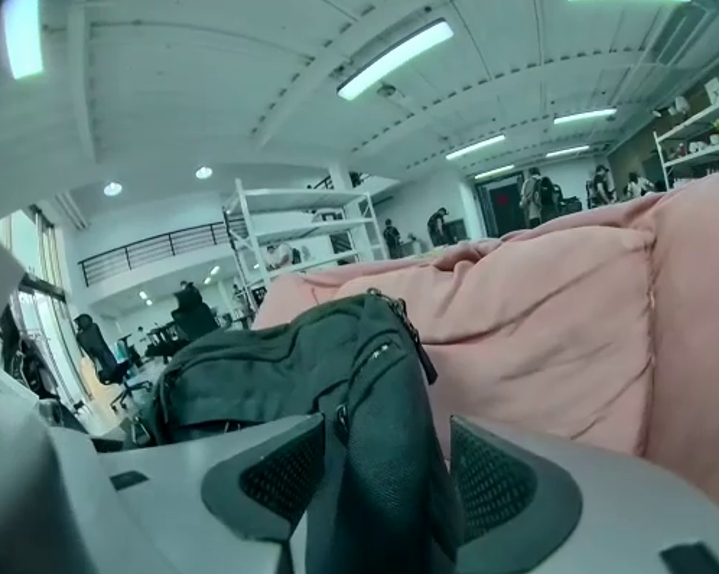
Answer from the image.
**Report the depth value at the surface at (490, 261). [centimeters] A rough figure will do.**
Approx. 20 centimeters.

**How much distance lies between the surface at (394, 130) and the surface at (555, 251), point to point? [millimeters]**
Approx. 4233 millimeters.

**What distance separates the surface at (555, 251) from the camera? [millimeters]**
Approx. 155 millimeters.

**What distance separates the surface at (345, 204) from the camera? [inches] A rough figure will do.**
Approx. 146 inches.

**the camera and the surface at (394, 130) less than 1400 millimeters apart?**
No.

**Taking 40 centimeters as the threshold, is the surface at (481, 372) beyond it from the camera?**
No.

